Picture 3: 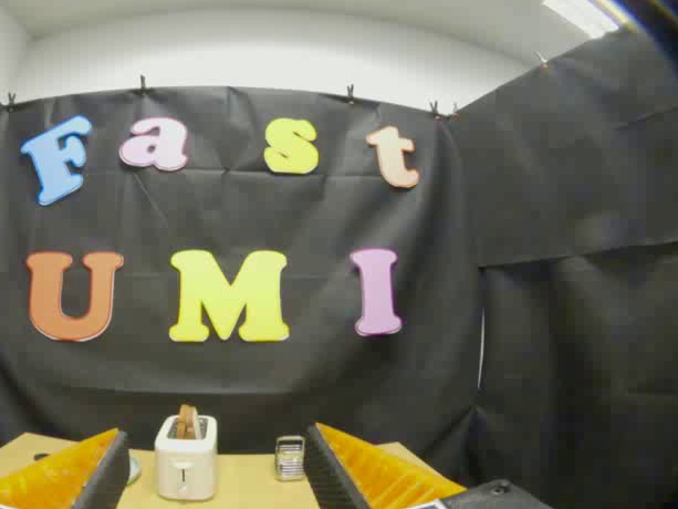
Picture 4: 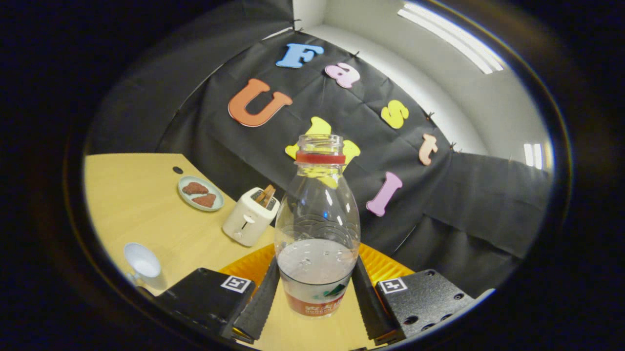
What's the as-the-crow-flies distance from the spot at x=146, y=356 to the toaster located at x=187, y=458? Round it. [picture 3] 18 inches
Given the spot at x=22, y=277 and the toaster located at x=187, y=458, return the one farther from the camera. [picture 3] The spot at x=22, y=277
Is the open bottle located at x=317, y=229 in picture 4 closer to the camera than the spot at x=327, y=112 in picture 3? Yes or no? Yes
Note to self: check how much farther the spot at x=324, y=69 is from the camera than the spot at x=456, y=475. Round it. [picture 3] 16 inches
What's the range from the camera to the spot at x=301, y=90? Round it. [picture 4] 31 inches
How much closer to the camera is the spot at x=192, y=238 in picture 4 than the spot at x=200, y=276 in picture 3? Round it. 27 inches
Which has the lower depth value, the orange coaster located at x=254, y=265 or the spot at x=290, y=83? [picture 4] The orange coaster located at x=254, y=265
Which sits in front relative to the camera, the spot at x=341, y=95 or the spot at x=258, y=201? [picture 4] The spot at x=258, y=201
